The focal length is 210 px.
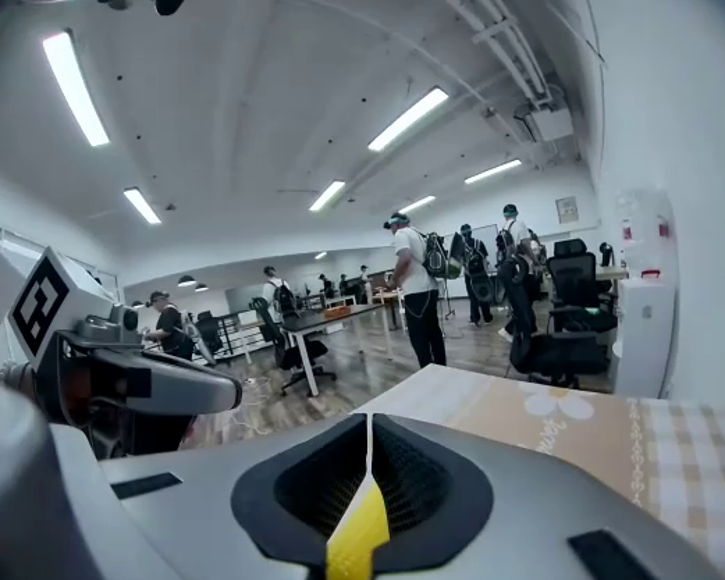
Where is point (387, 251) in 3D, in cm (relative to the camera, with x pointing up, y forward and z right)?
(89.3, 476.2, 56.4)

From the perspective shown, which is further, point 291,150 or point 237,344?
point 237,344

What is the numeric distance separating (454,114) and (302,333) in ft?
10.319

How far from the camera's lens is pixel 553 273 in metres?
1.460

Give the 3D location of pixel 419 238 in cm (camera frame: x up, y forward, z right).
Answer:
(40.4, 158.5, 43.8)

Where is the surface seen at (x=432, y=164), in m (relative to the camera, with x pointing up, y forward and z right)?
(2.238, 3.358, 1.196)

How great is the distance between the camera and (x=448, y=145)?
9.285 ft

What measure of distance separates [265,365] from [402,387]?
307.1cm

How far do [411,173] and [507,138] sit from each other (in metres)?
1.736

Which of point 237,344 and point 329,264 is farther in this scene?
point 329,264

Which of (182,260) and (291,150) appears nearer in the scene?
(291,150)

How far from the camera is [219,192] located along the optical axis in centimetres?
321.7

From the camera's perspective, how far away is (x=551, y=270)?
1469 millimetres

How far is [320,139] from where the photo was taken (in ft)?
8.709

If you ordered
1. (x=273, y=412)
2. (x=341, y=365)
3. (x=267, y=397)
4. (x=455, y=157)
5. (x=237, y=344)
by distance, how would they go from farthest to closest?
(x=237, y=344), (x=455, y=157), (x=341, y=365), (x=267, y=397), (x=273, y=412)

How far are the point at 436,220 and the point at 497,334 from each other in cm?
301.2

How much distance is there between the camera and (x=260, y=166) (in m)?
2.918

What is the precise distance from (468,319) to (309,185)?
3677 mm

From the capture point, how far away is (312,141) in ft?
8.707

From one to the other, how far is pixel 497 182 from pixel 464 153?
3.174 feet

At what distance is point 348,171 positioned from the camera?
3482 mm

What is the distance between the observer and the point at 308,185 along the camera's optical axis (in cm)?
370.0

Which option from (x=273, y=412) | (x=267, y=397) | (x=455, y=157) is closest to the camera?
(x=273, y=412)
